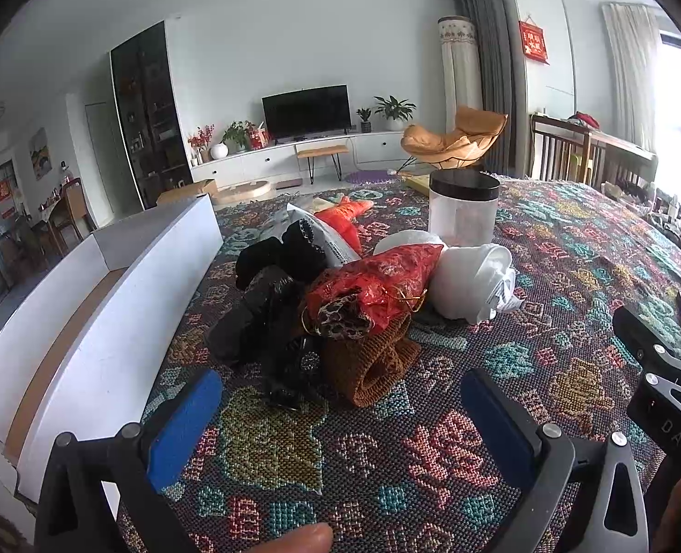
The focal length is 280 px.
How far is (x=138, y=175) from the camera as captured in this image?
8.738ft

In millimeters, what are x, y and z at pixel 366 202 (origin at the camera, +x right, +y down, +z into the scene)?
(48, -134, 499)

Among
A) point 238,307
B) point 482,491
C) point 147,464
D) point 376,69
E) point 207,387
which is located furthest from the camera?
point 376,69

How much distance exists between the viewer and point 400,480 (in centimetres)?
15.6

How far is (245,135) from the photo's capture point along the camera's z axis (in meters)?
2.670

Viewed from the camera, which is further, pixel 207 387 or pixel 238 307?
pixel 238 307

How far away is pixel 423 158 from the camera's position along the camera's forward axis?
6.455 ft

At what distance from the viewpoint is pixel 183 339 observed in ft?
0.971

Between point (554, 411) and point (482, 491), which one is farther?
point (554, 411)

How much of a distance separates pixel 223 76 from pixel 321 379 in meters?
3.327

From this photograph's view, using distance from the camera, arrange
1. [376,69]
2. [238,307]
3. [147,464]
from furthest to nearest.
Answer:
[376,69] > [238,307] > [147,464]

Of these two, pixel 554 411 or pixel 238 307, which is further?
pixel 238 307

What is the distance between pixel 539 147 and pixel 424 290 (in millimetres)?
2762

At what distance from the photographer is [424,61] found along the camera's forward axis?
2.355 m

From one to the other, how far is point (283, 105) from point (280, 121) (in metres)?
0.190

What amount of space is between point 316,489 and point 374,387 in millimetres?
97

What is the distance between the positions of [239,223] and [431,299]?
0.455 m

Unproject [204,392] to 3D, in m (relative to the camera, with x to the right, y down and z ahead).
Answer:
(-0.051, 0.043, 0.091)

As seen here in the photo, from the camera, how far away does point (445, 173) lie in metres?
0.316

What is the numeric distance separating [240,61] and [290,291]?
3.237 metres

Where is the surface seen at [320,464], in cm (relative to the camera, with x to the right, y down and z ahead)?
(-1.5, 13.6, 17.3)

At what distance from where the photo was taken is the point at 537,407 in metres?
0.178

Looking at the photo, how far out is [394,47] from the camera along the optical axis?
7.460ft
